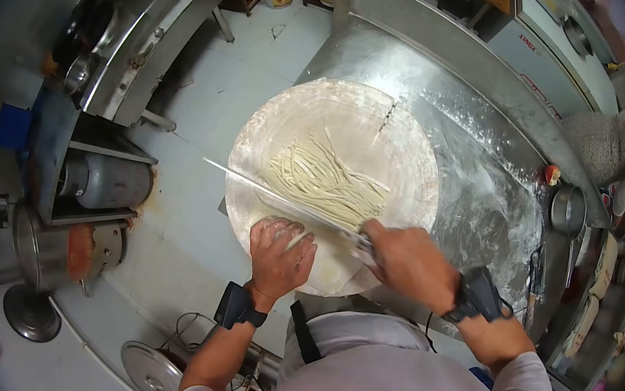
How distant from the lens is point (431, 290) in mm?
241

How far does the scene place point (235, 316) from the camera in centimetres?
31.0

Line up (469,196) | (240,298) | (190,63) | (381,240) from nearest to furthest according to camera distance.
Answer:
(381,240) → (240,298) → (469,196) → (190,63)

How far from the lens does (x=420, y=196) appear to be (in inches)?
15.79

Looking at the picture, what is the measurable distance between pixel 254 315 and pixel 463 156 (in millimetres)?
555

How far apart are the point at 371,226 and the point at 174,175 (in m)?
1.393

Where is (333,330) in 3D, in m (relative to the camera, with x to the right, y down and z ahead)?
(0.038, 0.245, 0.394)

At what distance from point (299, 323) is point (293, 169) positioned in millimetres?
329

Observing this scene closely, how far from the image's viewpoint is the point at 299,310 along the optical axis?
21.68 inches

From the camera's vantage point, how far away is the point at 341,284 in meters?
0.388

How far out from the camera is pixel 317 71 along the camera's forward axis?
507 millimetres

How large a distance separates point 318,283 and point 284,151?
0.746 feet

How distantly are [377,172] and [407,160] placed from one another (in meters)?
0.060

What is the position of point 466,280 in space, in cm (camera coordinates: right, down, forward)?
(16.7, 9.2, 21.4)

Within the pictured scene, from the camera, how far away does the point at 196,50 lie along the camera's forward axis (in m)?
1.311

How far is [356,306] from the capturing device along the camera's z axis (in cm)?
50.7

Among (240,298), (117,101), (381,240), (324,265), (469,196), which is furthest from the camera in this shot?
(117,101)

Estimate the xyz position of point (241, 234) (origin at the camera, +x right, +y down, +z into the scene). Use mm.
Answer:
(-122, 67, 409)

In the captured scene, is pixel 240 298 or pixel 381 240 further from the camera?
pixel 240 298

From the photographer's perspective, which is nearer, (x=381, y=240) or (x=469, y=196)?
(x=381, y=240)

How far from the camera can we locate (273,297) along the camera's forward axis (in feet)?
1.191

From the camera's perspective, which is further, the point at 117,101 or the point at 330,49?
the point at 117,101

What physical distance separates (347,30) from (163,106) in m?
1.339
